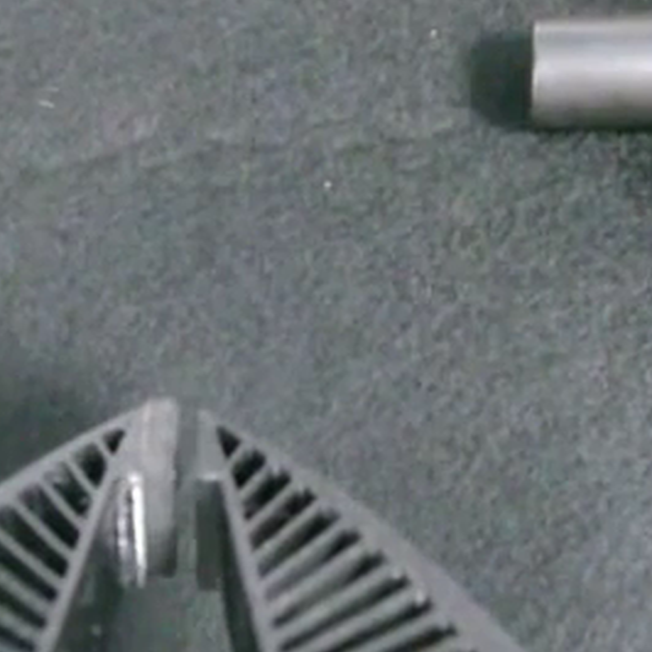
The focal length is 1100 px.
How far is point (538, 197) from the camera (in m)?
0.18
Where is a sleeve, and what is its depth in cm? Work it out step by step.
Location: (648, 72)
Endpoints: (645, 15), (648, 125)
Apparent size = √((648 - 645)² + (125 - 15)²) = 110 px
Actual size ≈ 1.7 cm
Distance = focal length · actual size / apparent size = 1100 · 1.7 / 110 = 17.0 cm
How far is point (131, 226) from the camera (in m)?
0.20
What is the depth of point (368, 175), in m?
0.19
